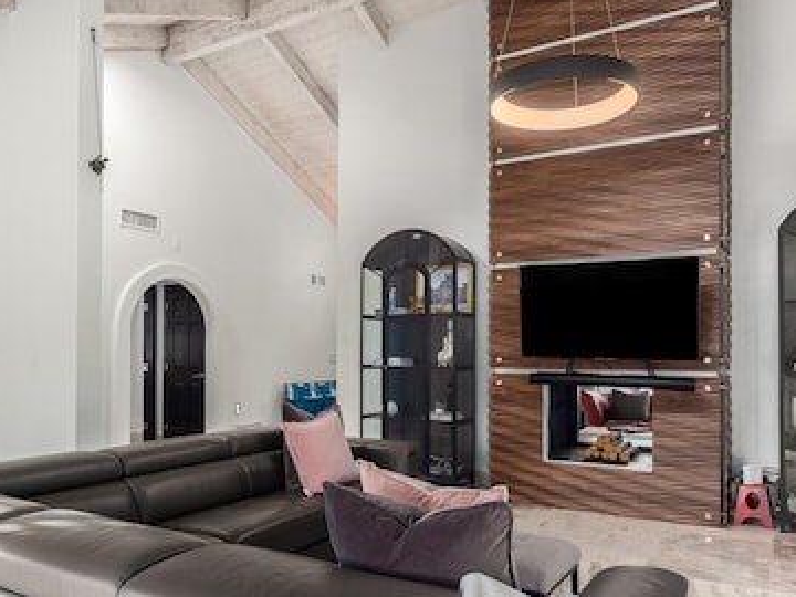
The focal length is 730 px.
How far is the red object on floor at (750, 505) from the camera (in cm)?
496.5
